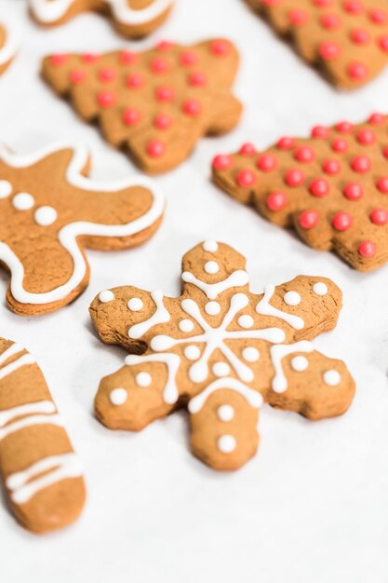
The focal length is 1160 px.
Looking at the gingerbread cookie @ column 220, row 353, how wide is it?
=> approximately 3 in
